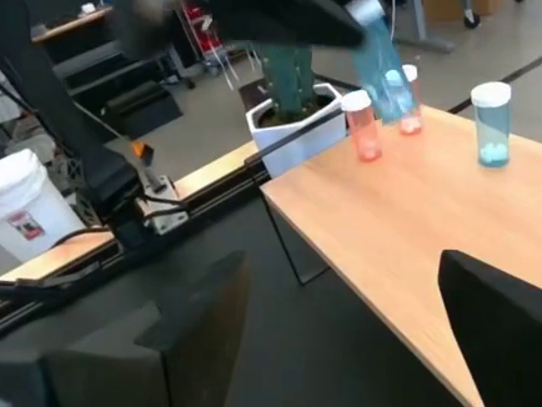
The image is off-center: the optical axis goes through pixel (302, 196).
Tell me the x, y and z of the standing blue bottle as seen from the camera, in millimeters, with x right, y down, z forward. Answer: (141, -54, 302)
